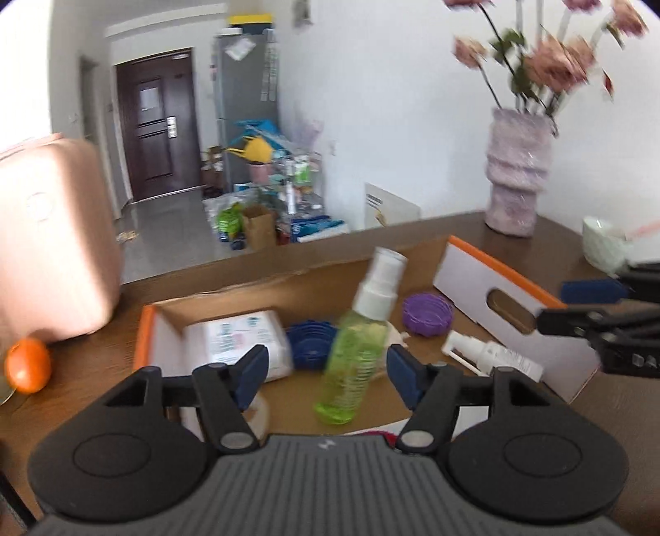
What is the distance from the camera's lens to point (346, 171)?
164.3 cm

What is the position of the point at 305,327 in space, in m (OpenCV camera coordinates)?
(-0.022, 0.049, 0.282)

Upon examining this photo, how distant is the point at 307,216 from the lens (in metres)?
1.99

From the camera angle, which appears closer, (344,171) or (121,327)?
(121,327)

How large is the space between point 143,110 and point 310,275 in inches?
177.80

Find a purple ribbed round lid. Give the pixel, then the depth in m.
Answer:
(427, 310), 0.299 m

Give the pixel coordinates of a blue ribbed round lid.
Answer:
(310, 343)

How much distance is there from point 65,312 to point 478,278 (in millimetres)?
469

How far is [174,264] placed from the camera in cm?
213.7

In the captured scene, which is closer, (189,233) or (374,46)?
(374,46)

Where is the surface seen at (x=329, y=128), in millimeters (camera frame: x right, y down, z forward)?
(5, -877, 1703)

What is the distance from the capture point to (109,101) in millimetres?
2815

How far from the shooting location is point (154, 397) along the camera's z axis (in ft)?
0.24

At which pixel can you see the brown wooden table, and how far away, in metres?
(474,225), 0.560 metres

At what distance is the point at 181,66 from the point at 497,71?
13.988 feet

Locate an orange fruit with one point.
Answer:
[27, 365]

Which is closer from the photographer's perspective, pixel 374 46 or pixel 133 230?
pixel 374 46

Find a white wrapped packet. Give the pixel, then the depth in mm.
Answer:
[236,340], 236 mm

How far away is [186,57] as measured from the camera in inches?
123.03

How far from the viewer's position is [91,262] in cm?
26.1

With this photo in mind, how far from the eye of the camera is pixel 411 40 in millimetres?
867

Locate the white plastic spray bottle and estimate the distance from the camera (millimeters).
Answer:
(491, 355), 234 millimeters

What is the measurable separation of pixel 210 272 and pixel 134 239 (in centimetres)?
281.8
